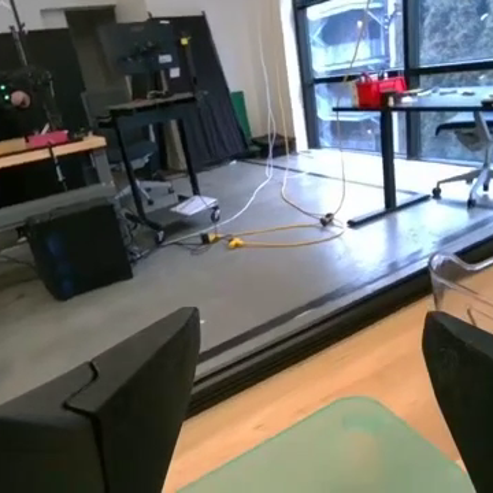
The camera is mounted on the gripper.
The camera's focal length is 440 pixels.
fingertip-to-green tray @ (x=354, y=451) lateral offset (metres; count right as positive)	+0.032
fingers to the green tray forward along the gripper's axis (metres)	0.076
fingers-to-green tray vertical offset, tool frame (metres; count down as positive)	+0.113
